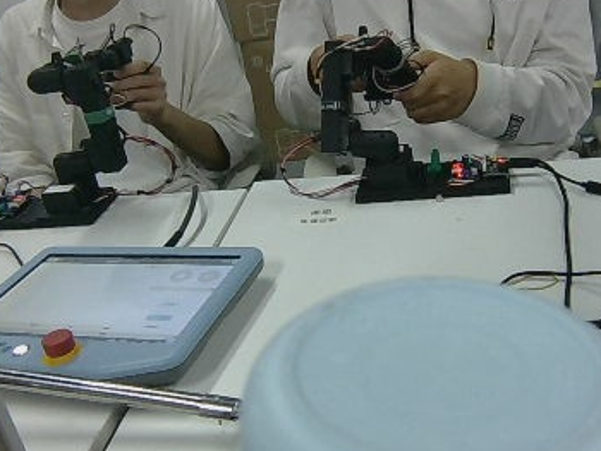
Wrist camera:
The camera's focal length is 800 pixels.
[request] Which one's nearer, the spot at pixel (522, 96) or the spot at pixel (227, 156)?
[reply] spot at pixel (522, 96)
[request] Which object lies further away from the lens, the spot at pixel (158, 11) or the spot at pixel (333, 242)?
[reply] spot at pixel (158, 11)
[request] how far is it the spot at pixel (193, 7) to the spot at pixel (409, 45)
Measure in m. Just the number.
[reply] 0.44
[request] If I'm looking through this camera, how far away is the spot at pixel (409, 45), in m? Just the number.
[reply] 1.33
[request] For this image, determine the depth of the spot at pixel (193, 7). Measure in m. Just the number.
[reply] 1.51
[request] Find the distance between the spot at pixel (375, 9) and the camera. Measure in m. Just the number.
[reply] 1.38
